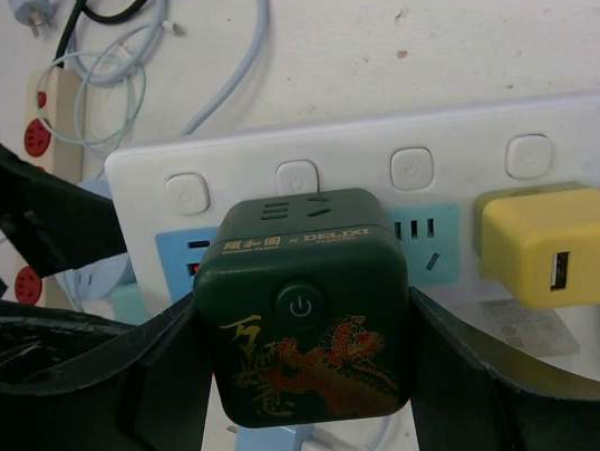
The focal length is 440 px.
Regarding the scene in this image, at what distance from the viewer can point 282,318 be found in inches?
4.47

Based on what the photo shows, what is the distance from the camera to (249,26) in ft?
1.130

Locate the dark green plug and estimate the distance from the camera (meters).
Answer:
(300,291), 0.110 meters

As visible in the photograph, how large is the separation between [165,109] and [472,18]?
245 mm

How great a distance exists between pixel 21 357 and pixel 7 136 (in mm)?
422

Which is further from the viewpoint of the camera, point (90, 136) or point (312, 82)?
point (90, 136)

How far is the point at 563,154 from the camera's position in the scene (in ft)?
0.499

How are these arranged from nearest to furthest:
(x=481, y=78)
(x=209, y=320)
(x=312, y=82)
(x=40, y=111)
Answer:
1. (x=209, y=320)
2. (x=481, y=78)
3. (x=312, y=82)
4. (x=40, y=111)

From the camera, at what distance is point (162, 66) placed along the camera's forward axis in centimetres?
38.3

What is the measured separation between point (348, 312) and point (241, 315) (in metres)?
0.028

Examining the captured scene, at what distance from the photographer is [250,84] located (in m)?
0.337

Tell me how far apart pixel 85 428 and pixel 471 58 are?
10.83 inches

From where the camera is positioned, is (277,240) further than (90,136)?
No

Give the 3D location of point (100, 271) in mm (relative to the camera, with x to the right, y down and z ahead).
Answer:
(-157, 37, 348)

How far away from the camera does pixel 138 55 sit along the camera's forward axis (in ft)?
1.260

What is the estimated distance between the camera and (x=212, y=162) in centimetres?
16.1

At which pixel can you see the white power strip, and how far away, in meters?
(451,153), 0.155 meters

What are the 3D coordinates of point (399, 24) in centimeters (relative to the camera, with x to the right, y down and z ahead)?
(6.5, -13.1, 28.8)

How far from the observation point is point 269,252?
0.113 meters
